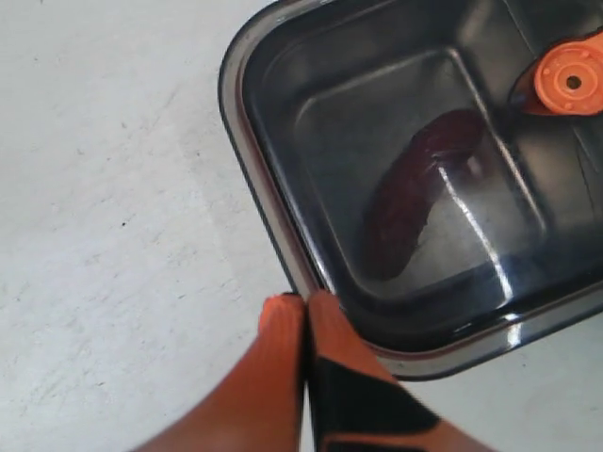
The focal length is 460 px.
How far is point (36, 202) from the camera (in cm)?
25.0
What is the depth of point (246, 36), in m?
0.196
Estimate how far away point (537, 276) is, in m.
0.229
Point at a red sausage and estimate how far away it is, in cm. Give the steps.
Pixel: (409, 188)
Edge pixels: (365, 270), (461, 110)
Size in pixels = √((461 - 365)² + (270 - 110)²) = 187 px
True size ≈ 9.3 cm
Depth = focal length · true size / size in pixels = 460 · 9.3 / 187 = 22.9 cm
